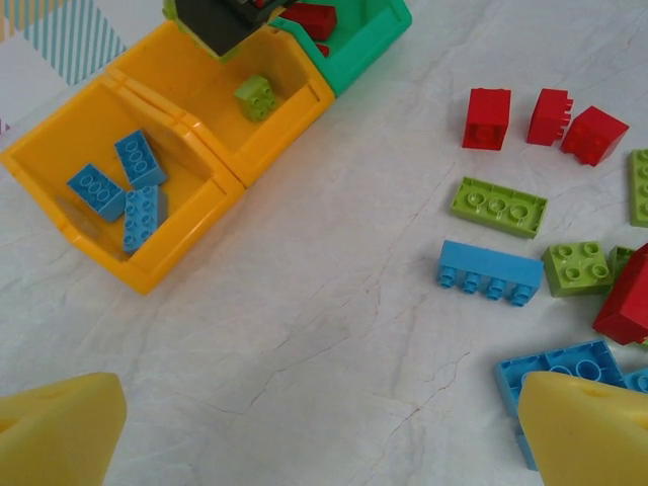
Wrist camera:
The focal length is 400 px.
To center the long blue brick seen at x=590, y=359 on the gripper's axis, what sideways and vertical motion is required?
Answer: It's 16.5 cm right and 9.6 cm down in the gripper's frame.
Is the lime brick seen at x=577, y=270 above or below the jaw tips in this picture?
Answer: The lime brick seen at x=577, y=270 appears above the jaw tips in the picture.
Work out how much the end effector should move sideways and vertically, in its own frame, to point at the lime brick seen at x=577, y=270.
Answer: To line the gripper up with the lime brick seen at x=577, y=270 in its own frame, it should move 16.8 cm right and 5.5 cm down.
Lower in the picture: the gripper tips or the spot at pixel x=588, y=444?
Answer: In the picture, the spot at pixel x=588, y=444 appears lower than the gripper tips.
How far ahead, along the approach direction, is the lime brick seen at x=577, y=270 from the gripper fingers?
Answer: 15.4 cm from the fingertips.
